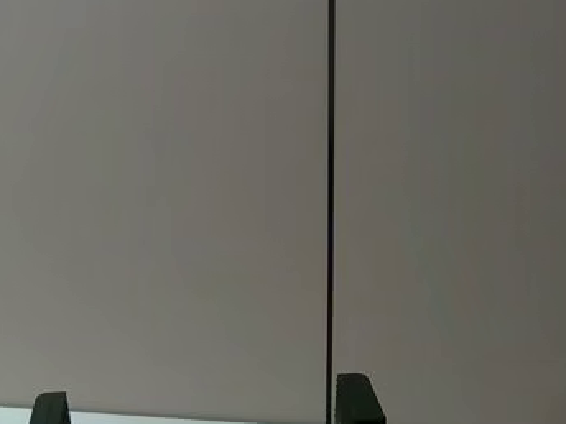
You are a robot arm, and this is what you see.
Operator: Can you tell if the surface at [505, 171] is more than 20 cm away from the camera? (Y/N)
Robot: Y
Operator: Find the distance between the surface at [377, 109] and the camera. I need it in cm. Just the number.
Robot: 45.2
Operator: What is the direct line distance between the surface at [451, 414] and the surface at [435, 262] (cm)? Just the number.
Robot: 13.0
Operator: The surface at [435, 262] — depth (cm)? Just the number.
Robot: 48.6
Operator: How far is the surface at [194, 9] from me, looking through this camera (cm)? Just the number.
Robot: 43.6
